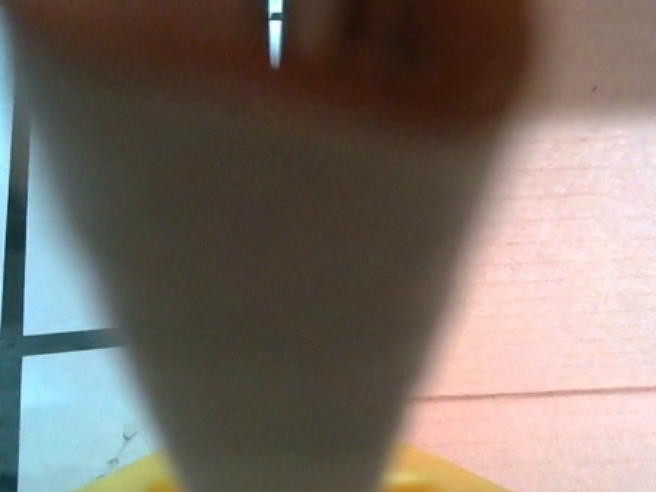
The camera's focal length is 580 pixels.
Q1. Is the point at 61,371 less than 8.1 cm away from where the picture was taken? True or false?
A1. false

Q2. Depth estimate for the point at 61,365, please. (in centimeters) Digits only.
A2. 10.3

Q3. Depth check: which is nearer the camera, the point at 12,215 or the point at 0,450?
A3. point at 0,450

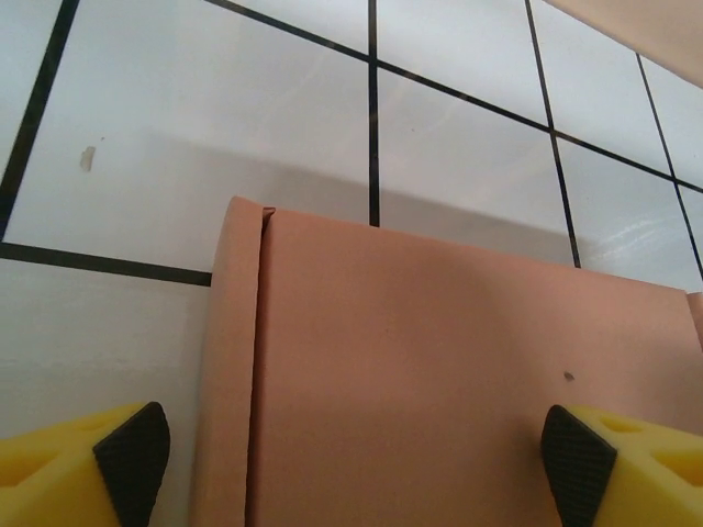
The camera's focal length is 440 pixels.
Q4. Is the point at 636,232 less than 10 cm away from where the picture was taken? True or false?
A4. false

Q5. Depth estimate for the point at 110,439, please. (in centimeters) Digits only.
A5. 7.4

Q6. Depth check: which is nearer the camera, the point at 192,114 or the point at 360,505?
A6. point at 360,505

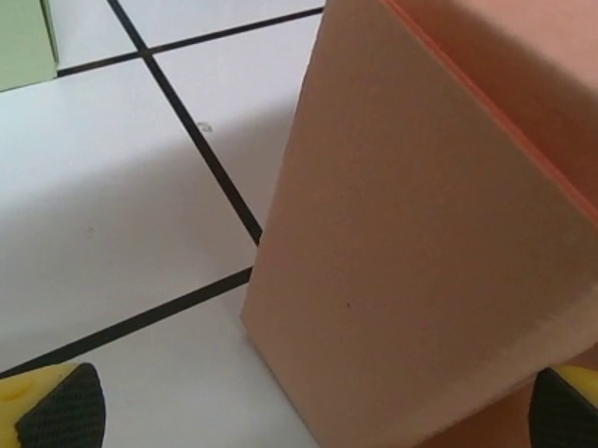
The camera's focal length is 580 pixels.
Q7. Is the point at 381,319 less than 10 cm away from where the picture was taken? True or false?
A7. true

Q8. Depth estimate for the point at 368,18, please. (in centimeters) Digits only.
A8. 6.2

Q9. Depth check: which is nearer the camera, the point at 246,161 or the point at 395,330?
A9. point at 395,330

